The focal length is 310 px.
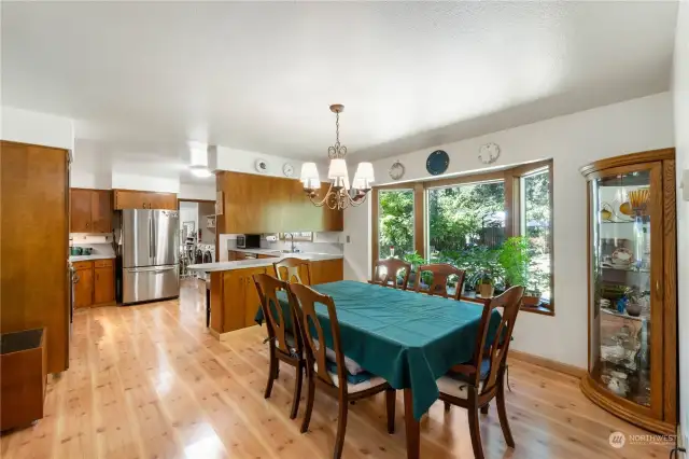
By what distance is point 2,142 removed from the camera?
2.51 metres

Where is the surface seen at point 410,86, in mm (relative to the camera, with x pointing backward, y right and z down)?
(-2230, 477, -1027)

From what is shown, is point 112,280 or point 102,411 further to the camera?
point 112,280

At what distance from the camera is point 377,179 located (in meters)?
4.57

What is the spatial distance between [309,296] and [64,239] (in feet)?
8.09

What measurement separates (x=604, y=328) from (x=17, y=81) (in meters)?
4.66

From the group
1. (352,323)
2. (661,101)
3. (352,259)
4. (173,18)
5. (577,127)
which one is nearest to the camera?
(173,18)

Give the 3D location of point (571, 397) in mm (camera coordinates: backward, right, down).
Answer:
(-2447, 1790, 1323)

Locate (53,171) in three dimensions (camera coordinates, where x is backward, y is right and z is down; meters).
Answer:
(-2.69, -2.53, -0.50)

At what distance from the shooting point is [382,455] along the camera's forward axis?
6.02 ft

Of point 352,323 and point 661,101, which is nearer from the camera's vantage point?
point 352,323

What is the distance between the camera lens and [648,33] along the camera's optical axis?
1629mm

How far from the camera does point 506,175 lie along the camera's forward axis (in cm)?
339

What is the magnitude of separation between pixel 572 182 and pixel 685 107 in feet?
4.54

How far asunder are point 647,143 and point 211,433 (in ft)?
12.4

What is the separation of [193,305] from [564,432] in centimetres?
515

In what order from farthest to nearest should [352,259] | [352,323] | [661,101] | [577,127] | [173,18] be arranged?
[352,259]
[577,127]
[661,101]
[352,323]
[173,18]

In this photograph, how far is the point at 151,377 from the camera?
2.78 metres

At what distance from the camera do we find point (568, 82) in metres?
2.15

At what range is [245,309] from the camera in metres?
3.89

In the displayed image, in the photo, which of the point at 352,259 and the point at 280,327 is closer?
the point at 280,327

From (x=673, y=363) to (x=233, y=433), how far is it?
9.43 feet

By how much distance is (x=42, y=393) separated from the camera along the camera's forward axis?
2096 mm
